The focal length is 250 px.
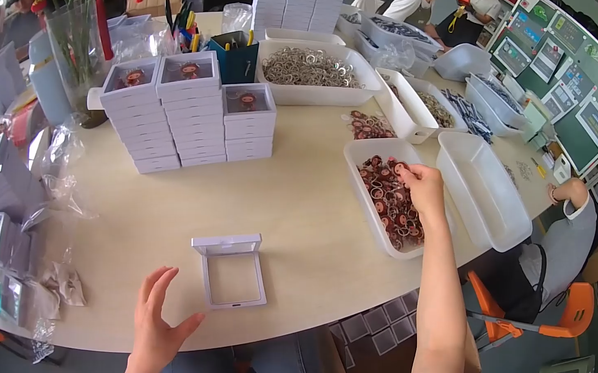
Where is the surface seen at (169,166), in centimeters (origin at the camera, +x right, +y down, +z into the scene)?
(-24.1, -3.6, 42.5)

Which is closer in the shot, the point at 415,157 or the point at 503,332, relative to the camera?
the point at 415,157

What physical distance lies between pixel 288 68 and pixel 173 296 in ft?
1.846

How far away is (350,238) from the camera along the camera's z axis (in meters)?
0.443

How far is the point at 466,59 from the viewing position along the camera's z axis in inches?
32.18

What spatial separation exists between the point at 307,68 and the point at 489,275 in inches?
37.63

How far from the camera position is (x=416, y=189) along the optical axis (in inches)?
14.57

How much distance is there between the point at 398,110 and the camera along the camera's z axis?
0.579 metres

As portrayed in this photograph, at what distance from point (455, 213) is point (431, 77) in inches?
30.28

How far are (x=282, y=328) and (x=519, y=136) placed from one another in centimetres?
130.9

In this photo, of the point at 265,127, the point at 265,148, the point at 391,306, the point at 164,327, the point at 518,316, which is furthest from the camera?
the point at 391,306

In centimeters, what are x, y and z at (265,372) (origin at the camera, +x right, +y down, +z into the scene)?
(-8.1, 41.1, 44.6)

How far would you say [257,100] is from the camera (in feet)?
1.423

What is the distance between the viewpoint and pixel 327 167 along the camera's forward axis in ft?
1.679

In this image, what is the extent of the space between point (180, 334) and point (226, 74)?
49.8 centimetres

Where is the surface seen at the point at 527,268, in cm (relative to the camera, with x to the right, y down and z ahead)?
(75.9, 28.3, 55.3)

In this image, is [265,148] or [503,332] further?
[503,332]

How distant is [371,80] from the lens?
0.636 metres

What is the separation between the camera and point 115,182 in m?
0.415

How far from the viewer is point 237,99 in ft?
1.372

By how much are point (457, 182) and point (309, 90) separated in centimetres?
41.2

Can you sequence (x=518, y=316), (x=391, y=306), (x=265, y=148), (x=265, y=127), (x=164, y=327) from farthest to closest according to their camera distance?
(x=391, y=306), (x=518, y=316), (x=265, y=148), (x=265, y=127), (x=164, y=327)
